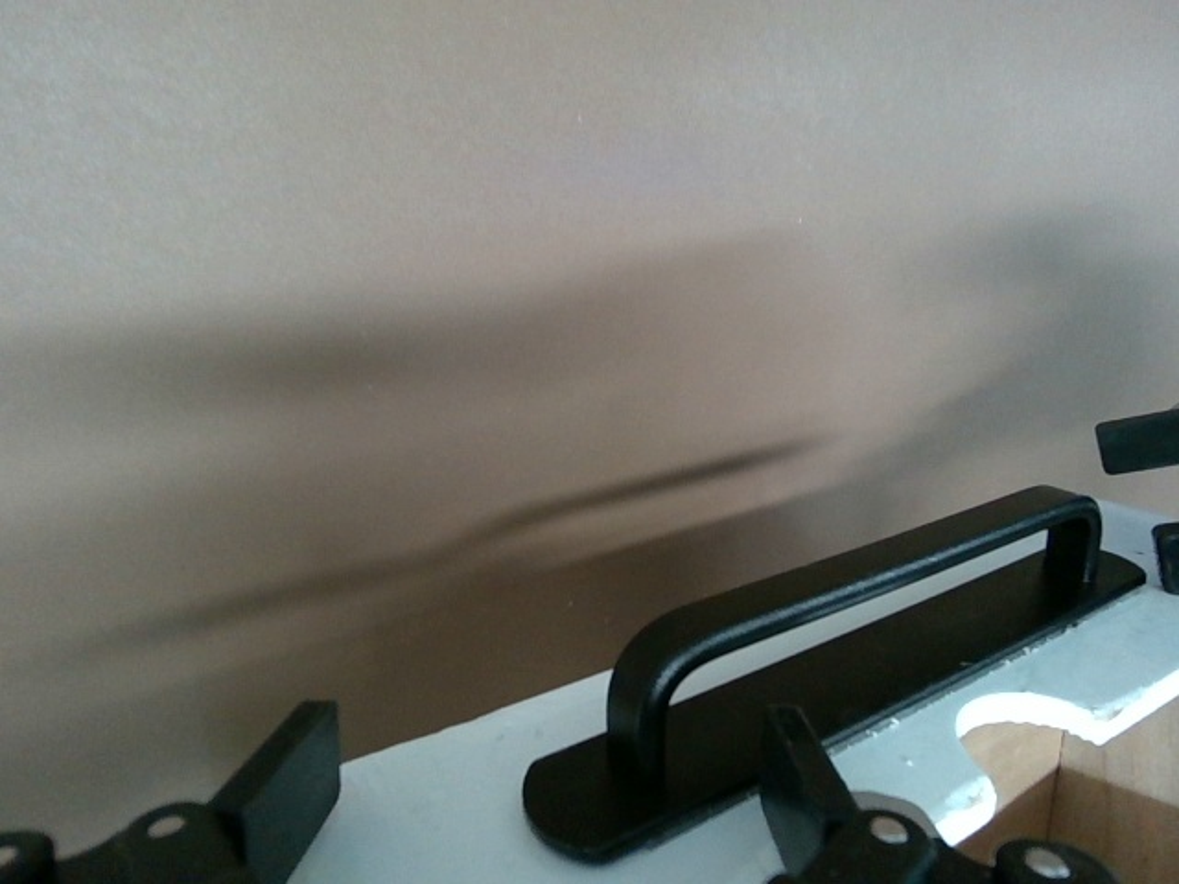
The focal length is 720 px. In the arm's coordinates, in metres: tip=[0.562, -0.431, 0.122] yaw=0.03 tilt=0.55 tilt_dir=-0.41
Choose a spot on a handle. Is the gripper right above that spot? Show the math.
Handle: at (713, 627)
Going straight down, the gripper lands at: (550, 719)
Error right in the image ≈ 0.027 m
Error up in the image ≈ 0.029 m
Image right, in the arm's axes = (cos(yaw), sin(yaw)) = (cos(0.03), sin(0.03)) = (1.000, 0.030)
Image up, in the arm's axes = (-sin(yaw), cos(yaw)) = (-0.030, 1.000)
Move = error right * image right + error up * image up = 0.027 * (1.000, 0.030) + 0.029 * (-0.030, 1.000) = (0.026, 0.030) m
New position = tip + move = (0.562, -0.431) + (0.026, 0.030) = (0.588, -0.401) m
Distance to move = sqrt(0.026^2 + 0.030^2) = 0.040 m
Lined up (within 0.02 m)? 0.040 >= 0.02, so no
